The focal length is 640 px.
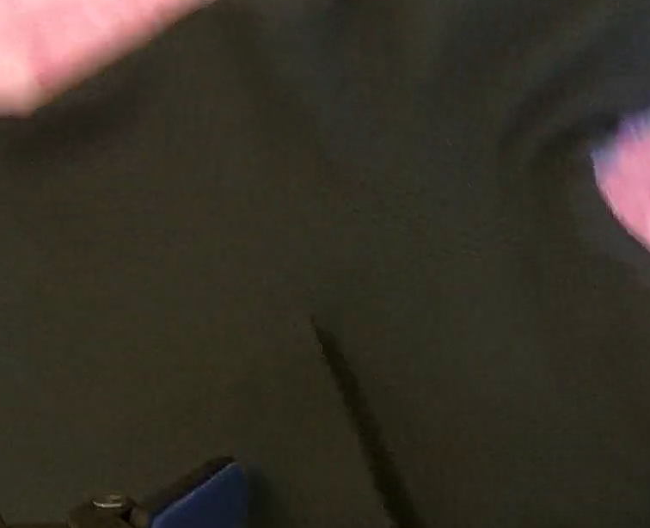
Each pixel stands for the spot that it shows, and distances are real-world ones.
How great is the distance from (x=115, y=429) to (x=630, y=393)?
143 mm

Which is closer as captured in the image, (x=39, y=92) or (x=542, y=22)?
(x=542, y=22)

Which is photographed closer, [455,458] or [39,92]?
[455,458]

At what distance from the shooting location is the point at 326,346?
0.170 meters

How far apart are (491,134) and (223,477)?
13.0 centimetres

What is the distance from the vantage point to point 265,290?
18.2 cm

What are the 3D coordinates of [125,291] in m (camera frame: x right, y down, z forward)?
(-0.063, 0.007, 0.195)

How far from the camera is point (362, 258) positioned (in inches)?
7.09

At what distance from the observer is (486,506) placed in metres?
0.148

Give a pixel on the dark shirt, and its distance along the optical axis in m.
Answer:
(262, 241), 0.189 m

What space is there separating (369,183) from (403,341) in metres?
0.050

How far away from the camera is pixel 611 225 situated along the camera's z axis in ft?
0.571

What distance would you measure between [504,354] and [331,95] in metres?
0.101

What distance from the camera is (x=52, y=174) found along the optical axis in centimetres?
22.5

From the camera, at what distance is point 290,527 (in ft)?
0.494

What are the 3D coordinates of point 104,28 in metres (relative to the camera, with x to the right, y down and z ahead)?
(-0.106, -0.109, 0.274)

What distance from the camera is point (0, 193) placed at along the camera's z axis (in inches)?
8.88

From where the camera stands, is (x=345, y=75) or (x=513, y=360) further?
(x=345, y=75)
